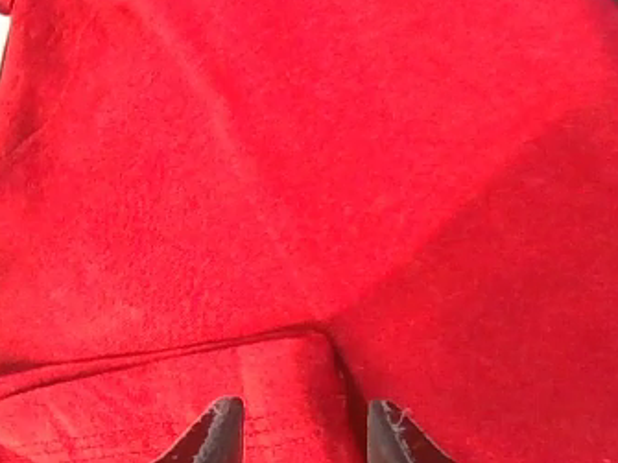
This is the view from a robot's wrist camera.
| point (344, 332) camera distance | 168 millimetres |
| Distance (point (344, 331), point (432, 344)) | 22 millimetres |
| distance from camera to point (432, 344) | 158 millimetres |
